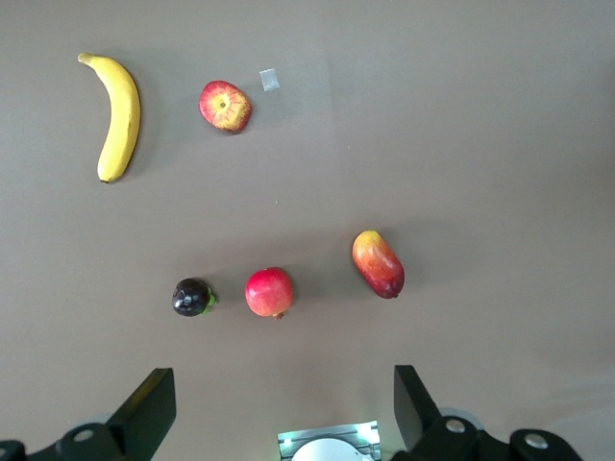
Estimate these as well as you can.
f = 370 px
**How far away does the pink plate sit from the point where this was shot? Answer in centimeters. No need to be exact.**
I can't see the pink plate here.

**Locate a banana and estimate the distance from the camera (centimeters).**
x=117, y=117, 56 cm

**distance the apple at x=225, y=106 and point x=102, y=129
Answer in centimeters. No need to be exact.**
22 cm

